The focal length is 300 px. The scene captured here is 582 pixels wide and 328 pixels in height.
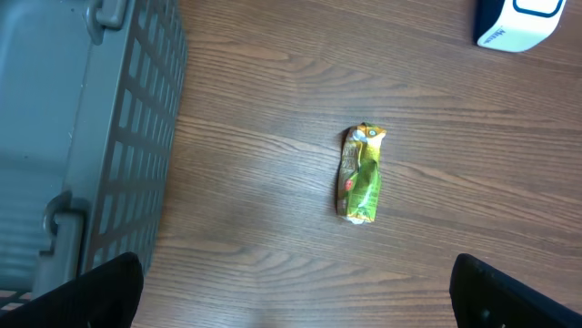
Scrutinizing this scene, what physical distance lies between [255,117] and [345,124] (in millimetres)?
131

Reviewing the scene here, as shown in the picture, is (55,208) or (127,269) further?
(55,208)

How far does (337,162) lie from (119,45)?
0.315 meters

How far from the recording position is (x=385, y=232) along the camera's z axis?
43.4cm

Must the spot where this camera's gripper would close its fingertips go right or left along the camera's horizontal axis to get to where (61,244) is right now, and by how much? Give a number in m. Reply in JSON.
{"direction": "left", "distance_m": 0.118}

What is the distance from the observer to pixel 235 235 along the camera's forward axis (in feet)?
1.348

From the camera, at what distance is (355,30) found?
44.8 cm

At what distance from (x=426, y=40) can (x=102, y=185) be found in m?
0.478

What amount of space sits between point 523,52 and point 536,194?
232 millimetres

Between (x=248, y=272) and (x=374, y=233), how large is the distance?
0.188 meters

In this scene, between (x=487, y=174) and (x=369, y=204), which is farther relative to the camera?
(x=487, y=174)

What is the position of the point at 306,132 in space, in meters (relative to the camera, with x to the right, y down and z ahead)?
(0.019, -0.047, 0.430)

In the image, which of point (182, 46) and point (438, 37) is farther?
point (438, 37)

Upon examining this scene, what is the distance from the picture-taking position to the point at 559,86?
0.482 m

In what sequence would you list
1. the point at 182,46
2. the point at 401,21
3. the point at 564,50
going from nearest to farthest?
the point at 182,46 < the point at 401,21 < the point at 564,50

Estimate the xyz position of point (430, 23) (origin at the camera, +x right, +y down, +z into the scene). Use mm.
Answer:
(218, -224, 463)

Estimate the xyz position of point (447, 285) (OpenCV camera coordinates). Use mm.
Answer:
(47, 37, 89)

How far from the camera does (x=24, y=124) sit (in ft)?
1.256

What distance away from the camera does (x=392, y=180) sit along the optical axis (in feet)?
1.444

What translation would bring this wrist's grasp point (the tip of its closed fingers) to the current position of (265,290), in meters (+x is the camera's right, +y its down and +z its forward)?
(-0.038, 0.140, 0.315)

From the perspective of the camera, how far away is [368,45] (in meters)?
0.449

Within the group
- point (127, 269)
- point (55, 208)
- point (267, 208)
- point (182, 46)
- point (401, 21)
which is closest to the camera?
point (127, 269)

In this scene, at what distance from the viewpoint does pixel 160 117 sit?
301 mm

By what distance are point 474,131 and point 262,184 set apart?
1.114ft

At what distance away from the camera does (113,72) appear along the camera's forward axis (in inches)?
6.90

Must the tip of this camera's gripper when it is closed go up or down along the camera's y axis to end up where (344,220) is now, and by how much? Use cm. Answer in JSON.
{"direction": "down", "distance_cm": 4.6}

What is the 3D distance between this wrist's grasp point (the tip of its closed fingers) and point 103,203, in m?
0.146
